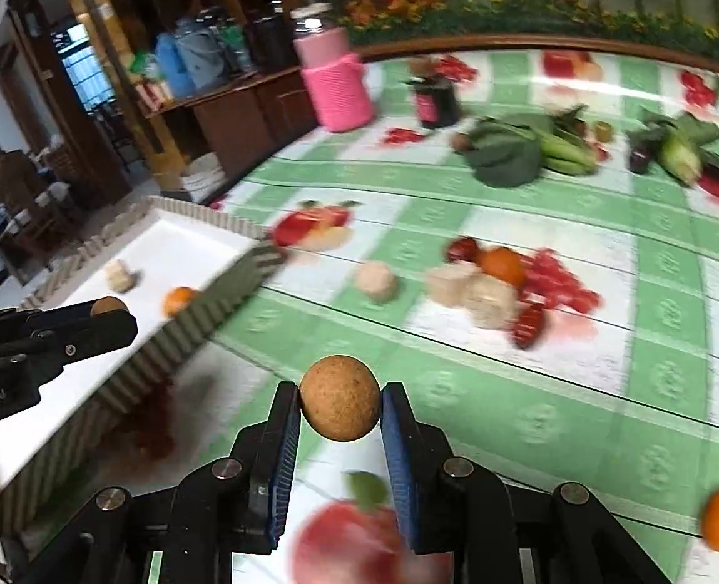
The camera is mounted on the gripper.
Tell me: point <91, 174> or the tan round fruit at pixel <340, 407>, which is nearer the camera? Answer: The tan round fruit at pixel <340, 407>.
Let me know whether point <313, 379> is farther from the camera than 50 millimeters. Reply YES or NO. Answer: YES.
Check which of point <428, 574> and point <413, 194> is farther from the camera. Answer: Point <413, 194>.
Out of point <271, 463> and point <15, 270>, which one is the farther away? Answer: Point <15, 270>.
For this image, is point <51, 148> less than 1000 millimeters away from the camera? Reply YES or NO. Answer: NO.
